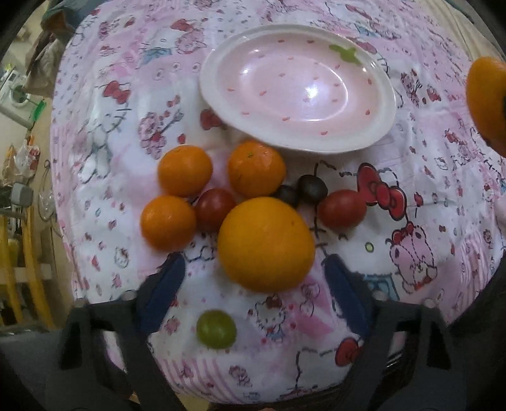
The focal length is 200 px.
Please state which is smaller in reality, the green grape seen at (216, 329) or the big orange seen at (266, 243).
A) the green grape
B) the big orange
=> A
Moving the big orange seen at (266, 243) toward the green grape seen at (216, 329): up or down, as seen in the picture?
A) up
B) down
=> B
